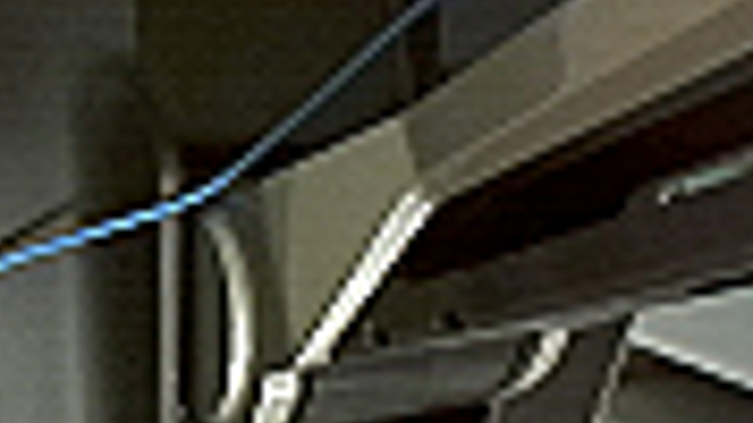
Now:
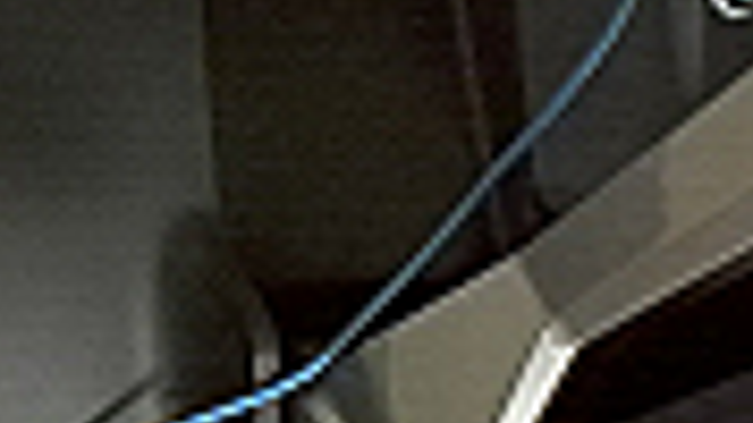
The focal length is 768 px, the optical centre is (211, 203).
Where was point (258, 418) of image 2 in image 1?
[162, 232]
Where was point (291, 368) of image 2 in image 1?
[196, 182]
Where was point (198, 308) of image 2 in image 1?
[116, 138]
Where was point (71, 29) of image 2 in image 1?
out of view
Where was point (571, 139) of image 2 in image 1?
[478, 24]
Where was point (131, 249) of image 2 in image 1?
[56, 81]
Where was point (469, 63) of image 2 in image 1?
out of view
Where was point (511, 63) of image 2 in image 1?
out of view
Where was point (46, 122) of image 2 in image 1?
out of view
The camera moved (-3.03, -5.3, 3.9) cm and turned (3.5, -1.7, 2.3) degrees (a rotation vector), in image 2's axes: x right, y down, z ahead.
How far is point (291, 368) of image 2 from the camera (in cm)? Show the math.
Same point in image 1: (196, 182)
Lens distortion: small
With the camera's turn undone = (196, 182) rotated by (-3.5, 1.7, -2.3) degrees = (219, 229)
Parallax in y = 229 - 368 = -139 px
Pixels from centre = 229 - 203 = 26 px
Depth = (focal length * move down - pixels from centre * move ahead) / parallax = (768 * (-5.3) - 26 * 3.9) / (-139) = (-4070.4 - 101.4) / (-139) = -4171.8 / (-139) = 30.0 cm
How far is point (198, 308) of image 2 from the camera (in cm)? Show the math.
Same point in image 1: (116, 138)
Lens distortion: small
With the camera's turn undone = (116, 138) rotated by (-3.5, 1.7, -2.3) degrees = (138, 189)
Parallax in y = 189 - 308 = -119 px
Pixels from centre = 189 - 203 = -14 px
Depth = (focal length * move down - pixels from centre * move ahead) / parallax = (768 * (-5.3) - (-14) * 3.9) / (-119) = (-4070.4 - (-54.6)) / (-119) = -4015.8 / (-119) = 33.7 cm
